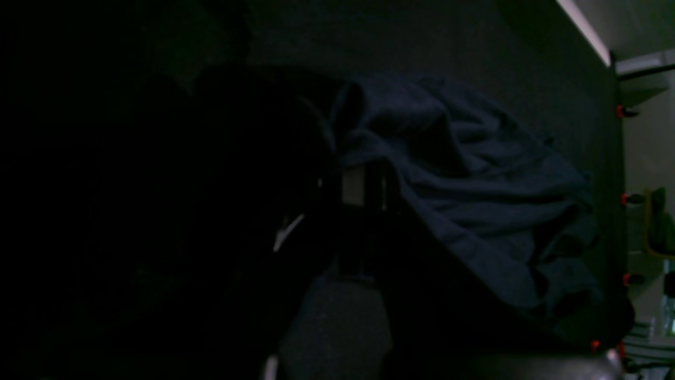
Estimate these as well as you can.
> What's nearer the camera in this picture, the black table near (x=527, y=63) or pixel (x=614, y=31)? Reply in plain English.
For the black table near (x=527, y=63) versus pixel (x=614, y=31), closer to the camera is the black table near (x=527, y=63).
> Which is further off, pixel (x=365, y=333) or pixel (x=433, y=52)? Reply in plain English.
Between pixel (x=365, y=333) and pixel (x=433, y=52), the object deeper in the scene is pixel (x=433, y=52).
> What's the spatial distance between pixel (x=481, y=28) and the black table near (x=527, y=63)? Reply in plain English.
The estimated distance from the black table near (x=527, y=63) to pixel (x=481, y=28) is 13.6 cm.
